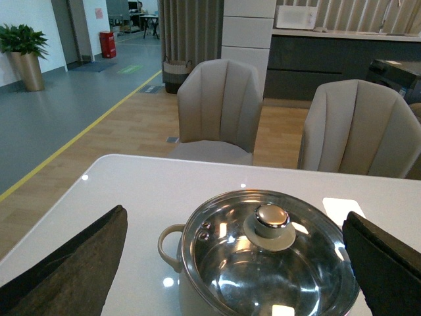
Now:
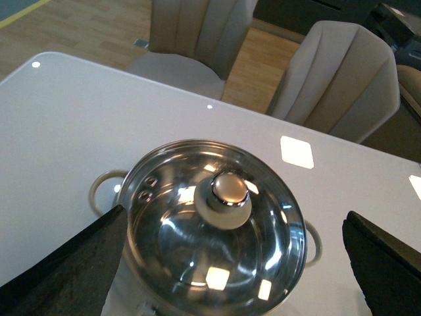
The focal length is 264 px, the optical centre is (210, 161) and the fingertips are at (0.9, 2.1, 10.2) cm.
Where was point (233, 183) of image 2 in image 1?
[273, 210]
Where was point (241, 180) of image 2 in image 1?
[280, 208]
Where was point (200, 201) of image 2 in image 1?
[250, 232]
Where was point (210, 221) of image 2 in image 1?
[262, 246]
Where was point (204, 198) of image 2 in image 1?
[253, 229]
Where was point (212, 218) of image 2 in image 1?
[263, 243]
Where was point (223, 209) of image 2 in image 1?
[270, 235]
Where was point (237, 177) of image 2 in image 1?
[277, 206]
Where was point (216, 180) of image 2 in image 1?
[259, 209]
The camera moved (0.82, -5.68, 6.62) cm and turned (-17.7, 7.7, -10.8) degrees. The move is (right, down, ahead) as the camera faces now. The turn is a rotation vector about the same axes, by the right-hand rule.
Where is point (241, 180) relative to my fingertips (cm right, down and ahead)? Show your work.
In image 1: (280, 208)
Lens distortion: small
Without the rotation = (280, 208) rotated by (17.7, -7.7, 10.8) degrees = (240, 135)
Shift in y = 135 − 180 = -45 px
Pixels from centre = 135 − 161 = -26 px
Depth = (focal length × move down − pixels from centre × move ahead) ÷ shift = (264 × (-5.68) − (-26) × 6.62) ÷ (-45) = (-1499.52 − (-172.12)) ÷ (-45) = -1327.4 ÷ (-45) = 29.5 cm
Right of the camera = (x − centre x) × depth ÷ focal length = (241 − 210) × 29.5 ÷ 264 = 3.5 cm
Down from the camera = (y − centre y) × depth ÷ focal length = (180 − 161) × 29.5 ÷ 264 = 2.1 cm
Offset = (right, down, depth) − fingertips = (3.5, 2.1, 29.5) − (0.9, 2.1, 10.2) = (2.6, 0.0, 19.3) cm
Between the fingers? no
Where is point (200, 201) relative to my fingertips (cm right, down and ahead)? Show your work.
In image 1: (250, 232)
Lens distortion: small
Without the rotation = (250, 232) rotated by (17.7, -7.7, 10.8) degrees = (208, 152)
Shift in y = 152 − 201 = -49 px
Pixels from centre = 152 − 161 = -9 px
Depth = (focal length × move down − pixels from centre × move ahead) ÷ shift = (264 × (-5.68) − (-9) × 6.62) ÷ (-49) = (-1499.52 − (-59.58)) ÷ (-49) = -1439.94 ÷ (-49) = 29.4 cm
Right of the camera = (x − centre x) × depth ÷ focal length = (200 − 210) × 29.4 ÷ 264 = -1.1 cm
Down from the camera = (y − centre y) × depth ÷ focal length = (201 − 161) × 29.4 ÷ 264 = 4.5 cm
Offset = (right, down, depth) − fingertips = (-1.1, 4.5, 29.4) − (0.9, 2.1, 10.2) = (-2.0, 2.4, 19.2) cm
Between the fingers? no
